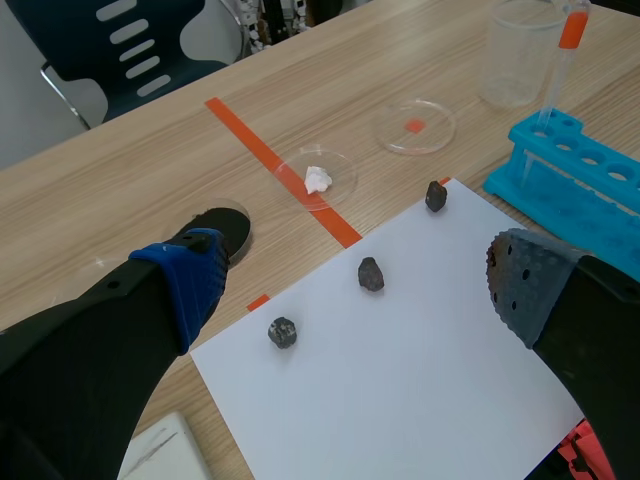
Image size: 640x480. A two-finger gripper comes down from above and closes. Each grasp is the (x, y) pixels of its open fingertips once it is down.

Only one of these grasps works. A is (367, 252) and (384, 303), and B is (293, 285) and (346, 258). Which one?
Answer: A

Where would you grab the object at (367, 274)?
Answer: [[347, 287], [391, 270]]

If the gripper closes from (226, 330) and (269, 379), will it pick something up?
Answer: No

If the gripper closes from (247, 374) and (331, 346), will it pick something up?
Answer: No

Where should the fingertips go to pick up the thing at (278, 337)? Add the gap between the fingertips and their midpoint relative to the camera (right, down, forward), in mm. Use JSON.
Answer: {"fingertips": [[267, 322], [302, 351]], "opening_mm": 39, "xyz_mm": [-30, 70, 307]}

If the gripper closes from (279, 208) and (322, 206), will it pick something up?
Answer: No

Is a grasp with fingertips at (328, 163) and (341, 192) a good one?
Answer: No

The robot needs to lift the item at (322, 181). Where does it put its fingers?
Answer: [[285, 184], [354, 182]]

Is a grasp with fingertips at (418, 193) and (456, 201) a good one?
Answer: Yes

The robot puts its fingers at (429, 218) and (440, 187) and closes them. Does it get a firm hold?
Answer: Yes

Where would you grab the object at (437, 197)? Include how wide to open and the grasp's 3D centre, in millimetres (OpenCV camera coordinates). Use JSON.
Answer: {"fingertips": [[413, 199], [457, 205]], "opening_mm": 41, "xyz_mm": [106, -42, 373]}

